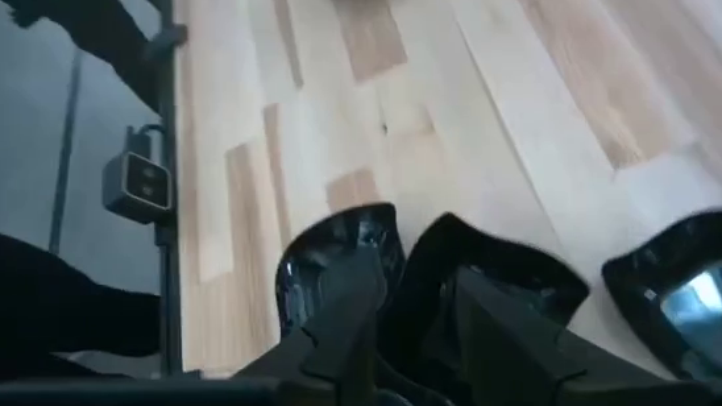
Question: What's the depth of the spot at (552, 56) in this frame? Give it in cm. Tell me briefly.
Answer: The depth of the spot at (552, 56) is 28.2 centimeters.

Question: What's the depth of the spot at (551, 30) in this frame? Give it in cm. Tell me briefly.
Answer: The depth of the spot at (551, 30) is 29.0 centimeters.

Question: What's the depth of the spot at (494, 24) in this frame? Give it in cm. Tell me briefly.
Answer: The depth of the spot at (494, 24) is 31.2 centimeters.

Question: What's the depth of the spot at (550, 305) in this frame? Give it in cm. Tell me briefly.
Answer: The depth of the spot at (550, 305) is 20.7 centimeters.

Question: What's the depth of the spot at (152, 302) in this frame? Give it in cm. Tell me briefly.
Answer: The depth of the spot at (152, 302) is 35.7 centimeters.

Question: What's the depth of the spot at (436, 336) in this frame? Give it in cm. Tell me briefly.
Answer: The depth of the spot at (436, 336) is 23.2 centimeters.

